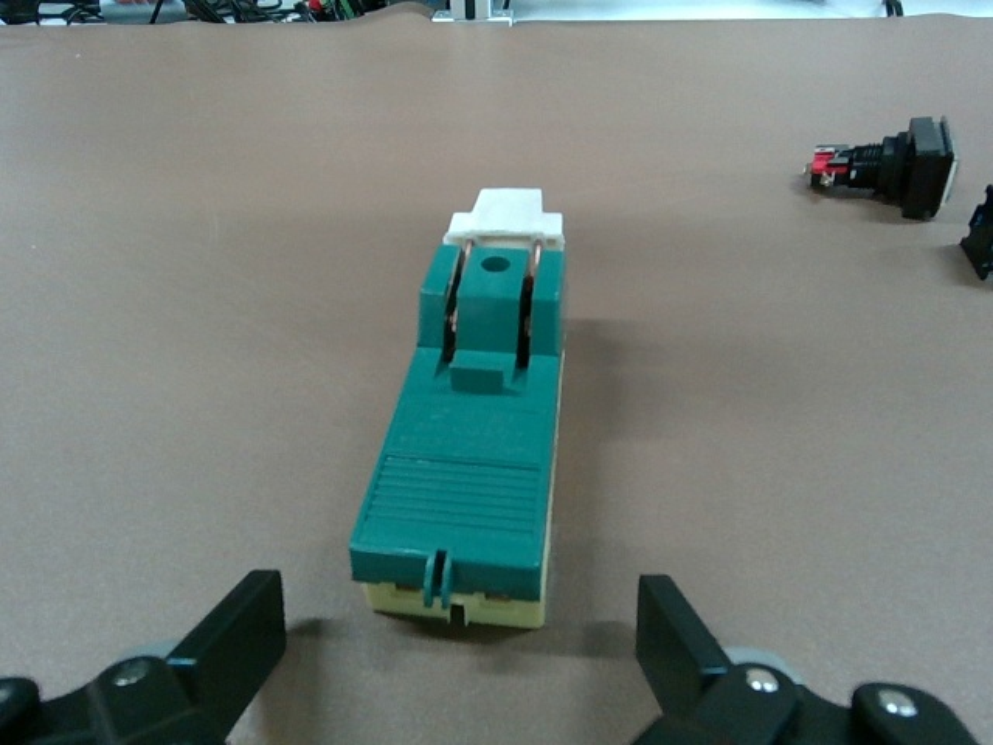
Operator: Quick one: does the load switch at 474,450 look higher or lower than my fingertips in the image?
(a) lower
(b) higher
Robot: b
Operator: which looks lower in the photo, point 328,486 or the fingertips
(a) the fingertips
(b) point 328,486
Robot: a
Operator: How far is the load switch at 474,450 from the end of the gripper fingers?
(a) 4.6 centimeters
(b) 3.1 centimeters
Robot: a
